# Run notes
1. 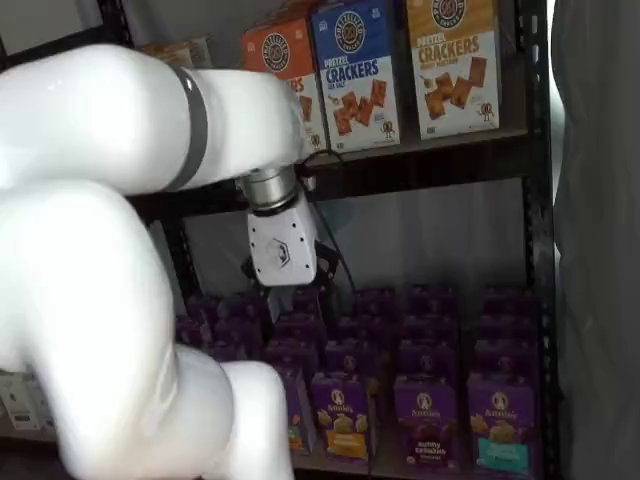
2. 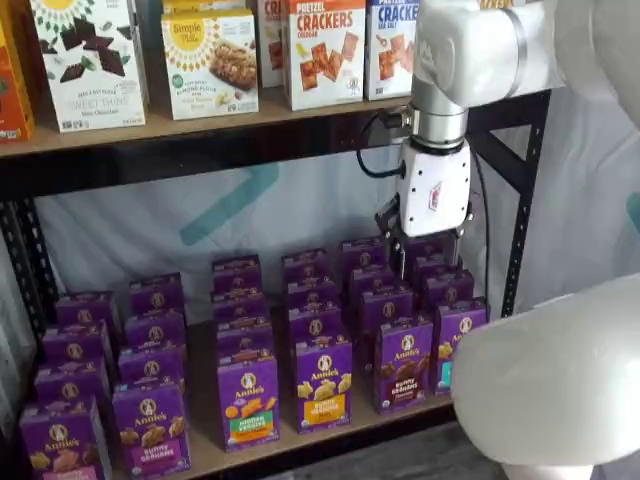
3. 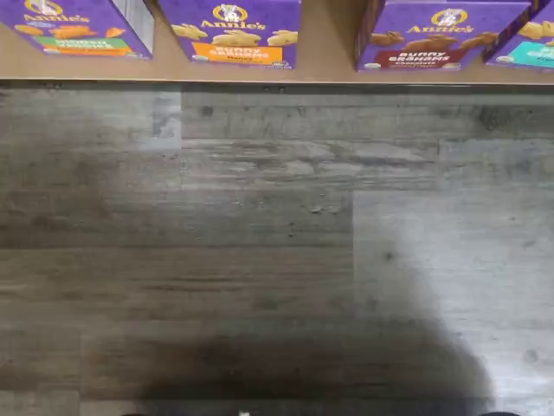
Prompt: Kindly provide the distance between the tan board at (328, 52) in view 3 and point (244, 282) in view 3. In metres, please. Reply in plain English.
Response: About 0.335 metres apart.

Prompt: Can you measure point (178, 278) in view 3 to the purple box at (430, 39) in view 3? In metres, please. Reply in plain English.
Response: That's roughly 0.452 metres.

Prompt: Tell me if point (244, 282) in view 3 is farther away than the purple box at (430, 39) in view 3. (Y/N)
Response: Y

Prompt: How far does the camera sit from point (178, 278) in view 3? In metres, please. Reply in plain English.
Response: About 0.743 metres from the camera.

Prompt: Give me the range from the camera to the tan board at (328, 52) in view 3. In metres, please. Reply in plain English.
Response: Roughly 0.689 metres from the viewpoint.

